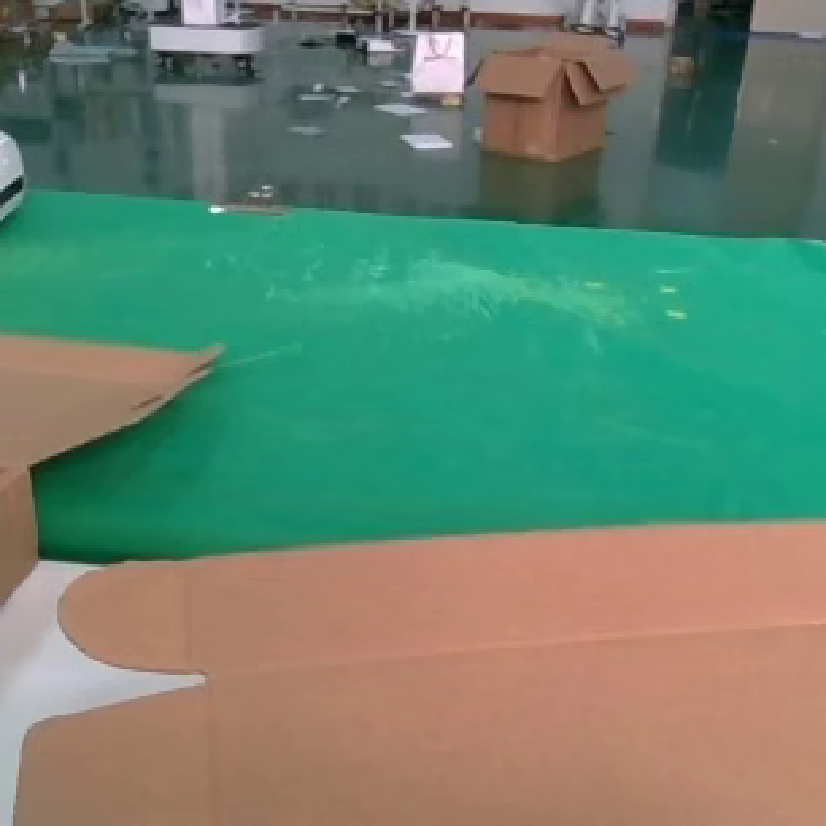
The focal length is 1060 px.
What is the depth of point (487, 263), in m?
0.854
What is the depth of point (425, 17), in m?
5.969
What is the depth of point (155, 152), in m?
3.908
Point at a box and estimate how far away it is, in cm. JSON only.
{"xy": [549, 93], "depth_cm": 358.5}
